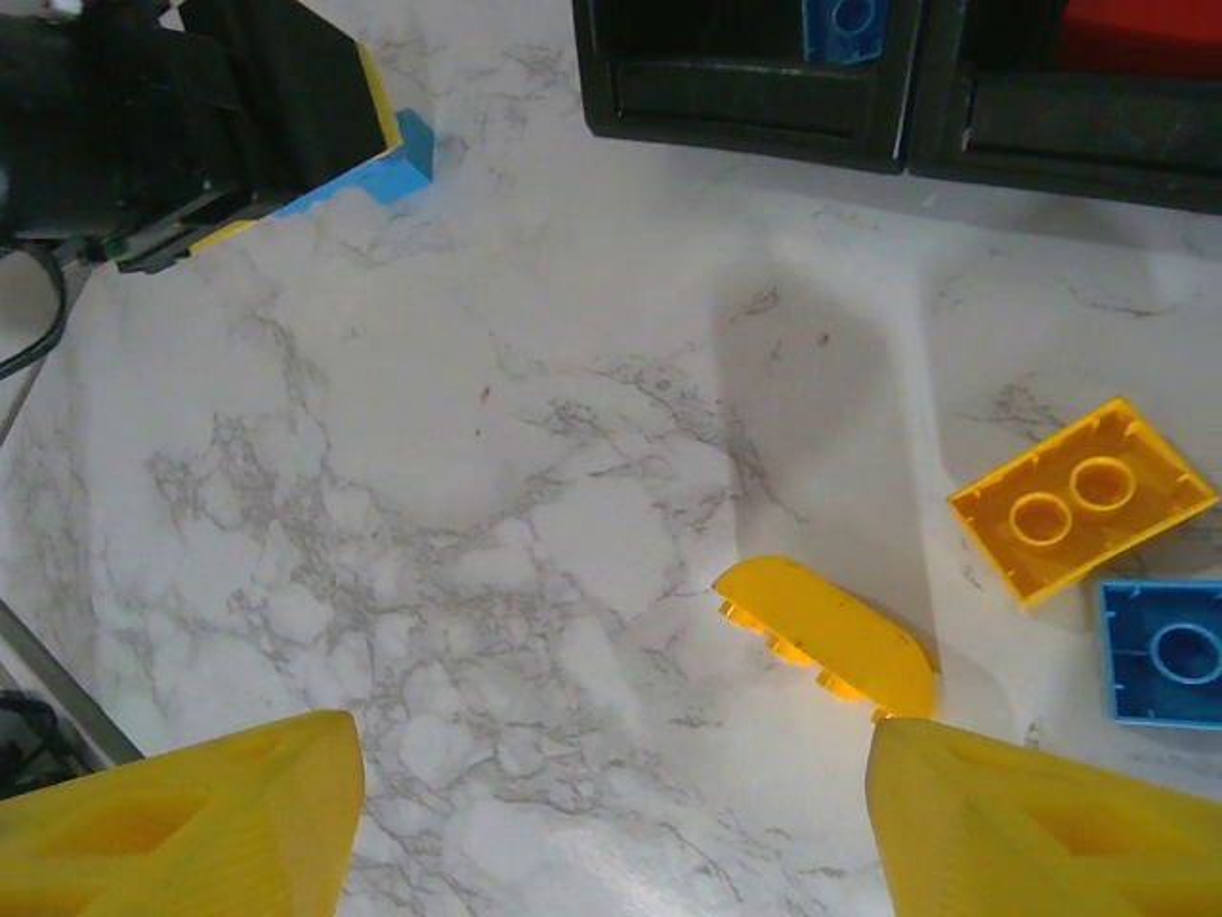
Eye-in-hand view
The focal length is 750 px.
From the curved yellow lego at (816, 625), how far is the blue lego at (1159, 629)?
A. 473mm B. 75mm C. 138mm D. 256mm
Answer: B.
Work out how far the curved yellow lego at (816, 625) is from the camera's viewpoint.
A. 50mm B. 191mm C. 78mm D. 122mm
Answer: B.
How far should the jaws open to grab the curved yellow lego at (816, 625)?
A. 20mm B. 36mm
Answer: A.
